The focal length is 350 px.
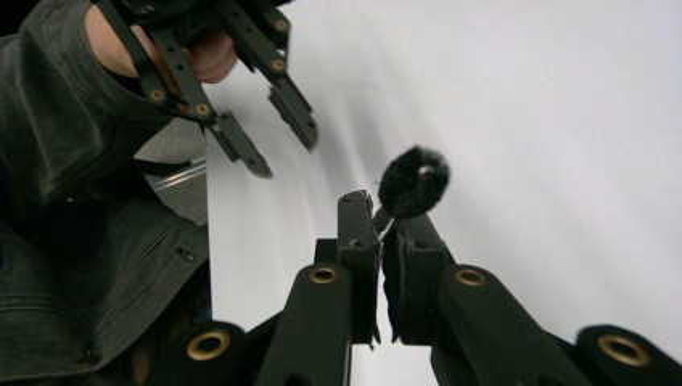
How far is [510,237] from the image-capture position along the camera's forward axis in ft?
0.697

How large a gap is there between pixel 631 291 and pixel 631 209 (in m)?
0.050

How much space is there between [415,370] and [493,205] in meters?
0.113

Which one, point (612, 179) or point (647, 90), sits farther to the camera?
point (647, 90)

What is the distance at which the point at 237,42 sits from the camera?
196 mm

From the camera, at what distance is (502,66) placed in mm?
288

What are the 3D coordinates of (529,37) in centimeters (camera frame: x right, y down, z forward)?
(16.3, -13.4, 29.7)

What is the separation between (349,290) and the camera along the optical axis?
0.069 m

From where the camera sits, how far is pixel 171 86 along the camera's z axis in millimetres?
198

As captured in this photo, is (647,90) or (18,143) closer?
(647,90)

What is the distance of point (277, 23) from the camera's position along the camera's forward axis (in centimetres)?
19.7

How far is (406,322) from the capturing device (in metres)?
0.079

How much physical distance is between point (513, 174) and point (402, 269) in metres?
0.188

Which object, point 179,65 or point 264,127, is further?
point 264,127

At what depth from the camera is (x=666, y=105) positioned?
22.8 cm

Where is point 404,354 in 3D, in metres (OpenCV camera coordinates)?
(0.037, 0.090, 0.195)

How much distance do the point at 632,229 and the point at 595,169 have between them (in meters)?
0.043

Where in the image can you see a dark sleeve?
(73,161)
